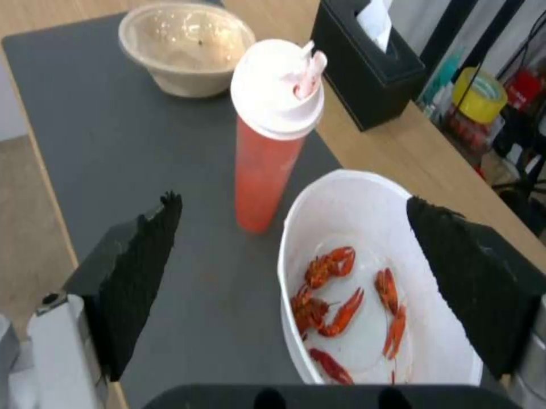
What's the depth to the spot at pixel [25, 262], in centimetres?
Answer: It's about 100.5 centimetres away.
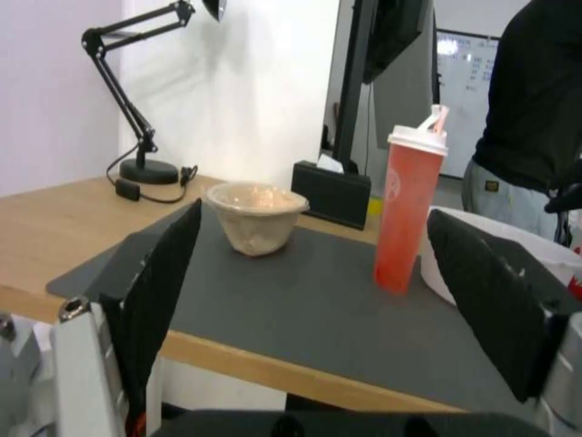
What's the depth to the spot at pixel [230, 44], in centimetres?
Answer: It's about 91.0 centimetres away.
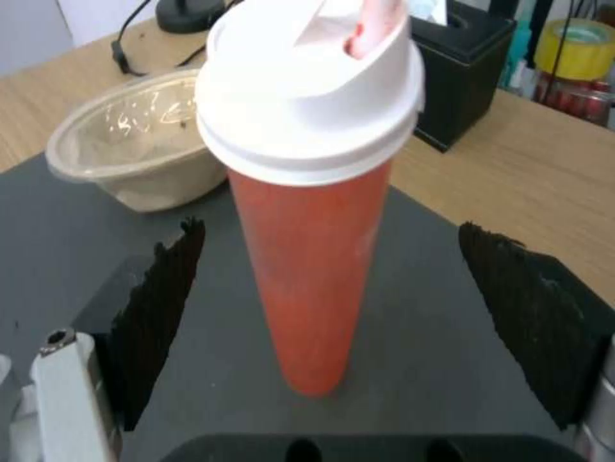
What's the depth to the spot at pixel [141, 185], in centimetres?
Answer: It's about 29.7 centimetres away.
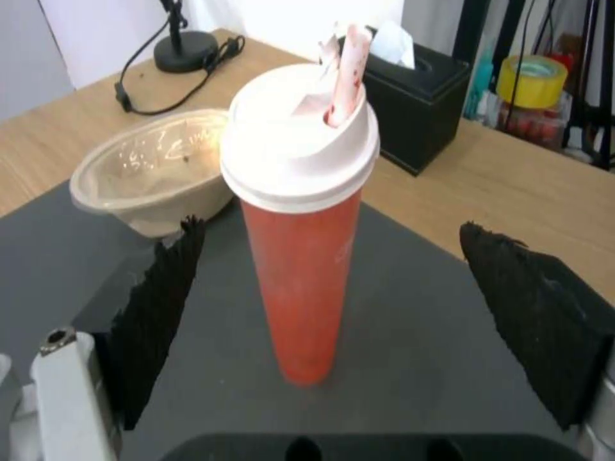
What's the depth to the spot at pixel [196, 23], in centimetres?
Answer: It's about 96.1 centimetres away.
